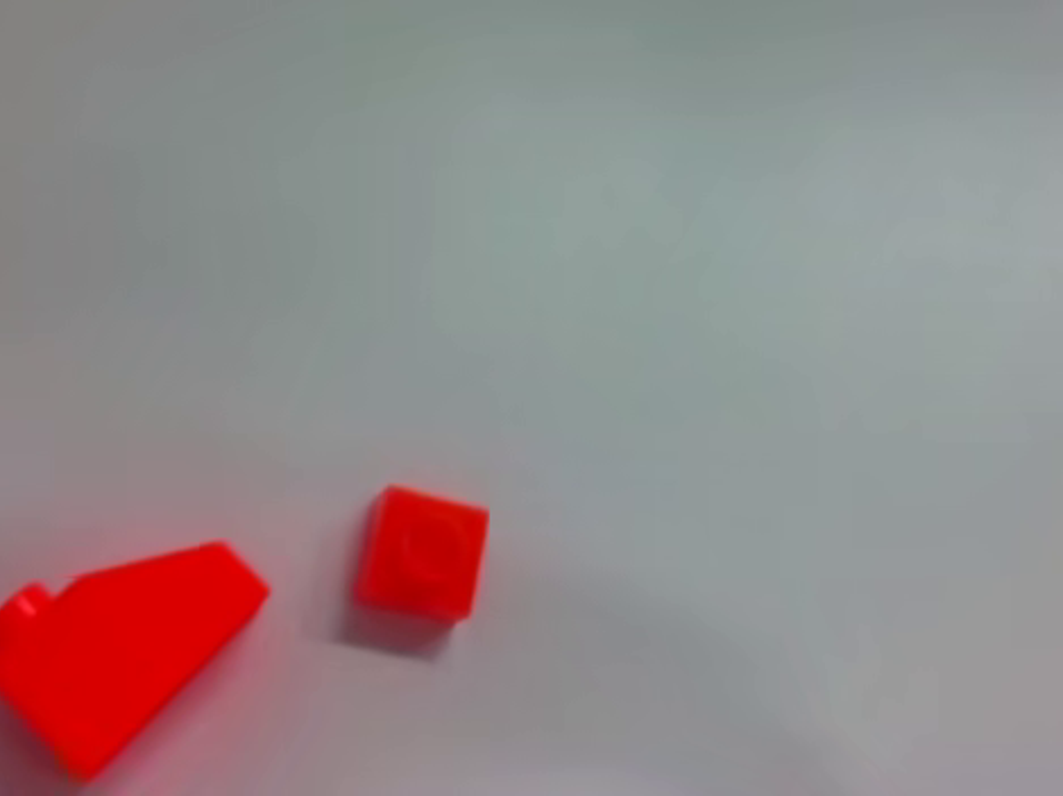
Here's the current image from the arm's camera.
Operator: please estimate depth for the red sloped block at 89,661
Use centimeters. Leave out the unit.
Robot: 17.4
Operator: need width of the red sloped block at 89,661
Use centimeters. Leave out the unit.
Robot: 1.9
